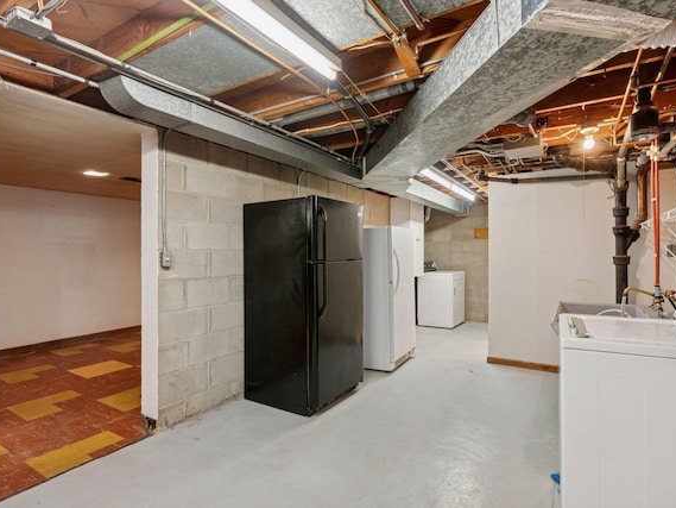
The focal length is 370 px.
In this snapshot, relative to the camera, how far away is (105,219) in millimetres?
5843

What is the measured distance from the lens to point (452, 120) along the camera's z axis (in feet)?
7.28

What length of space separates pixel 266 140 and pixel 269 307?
1.39 m

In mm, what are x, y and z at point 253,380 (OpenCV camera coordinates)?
(-740, 1112, 3294)

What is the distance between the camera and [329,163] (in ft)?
12.0

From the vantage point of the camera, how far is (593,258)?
4053mm

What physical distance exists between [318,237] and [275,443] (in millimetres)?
1529

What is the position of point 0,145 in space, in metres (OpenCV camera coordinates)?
(-2.75, -0.88, 3.11)

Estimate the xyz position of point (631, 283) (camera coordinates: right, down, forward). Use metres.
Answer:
(3.14, 0.32, 3.87)

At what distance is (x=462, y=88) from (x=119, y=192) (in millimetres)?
5191

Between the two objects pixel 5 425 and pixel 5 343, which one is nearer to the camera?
pixel 5 425

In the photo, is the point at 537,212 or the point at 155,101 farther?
the point at 537,212

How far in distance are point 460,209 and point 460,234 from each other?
69 centimetres

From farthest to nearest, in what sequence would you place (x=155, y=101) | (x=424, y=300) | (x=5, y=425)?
(x=424, y=300)
(x=5, y=425)
(x=155, y=101)

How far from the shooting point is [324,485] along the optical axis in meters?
2.09

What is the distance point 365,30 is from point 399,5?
24 cm

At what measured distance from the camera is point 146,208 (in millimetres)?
2790

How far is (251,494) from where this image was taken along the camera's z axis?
2.04 metres

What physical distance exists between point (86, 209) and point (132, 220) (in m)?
0.67

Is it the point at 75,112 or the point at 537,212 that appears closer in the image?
the point at 75,112

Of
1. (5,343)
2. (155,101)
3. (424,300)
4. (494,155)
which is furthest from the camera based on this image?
(424,300)

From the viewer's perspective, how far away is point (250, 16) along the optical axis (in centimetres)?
153

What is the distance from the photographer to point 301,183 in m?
4.05
